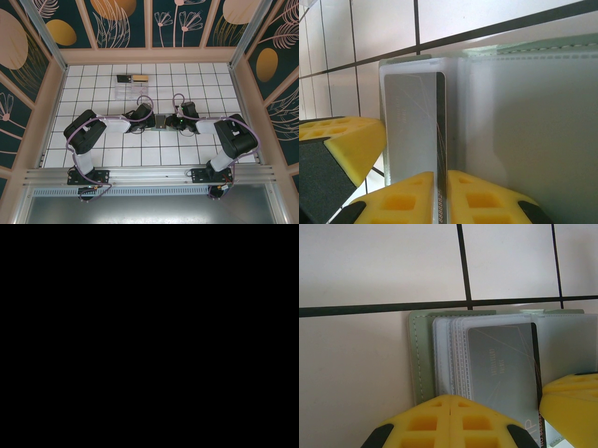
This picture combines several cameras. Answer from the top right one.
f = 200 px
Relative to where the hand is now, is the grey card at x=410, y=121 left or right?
Easy: left.
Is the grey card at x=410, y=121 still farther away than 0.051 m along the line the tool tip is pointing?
no
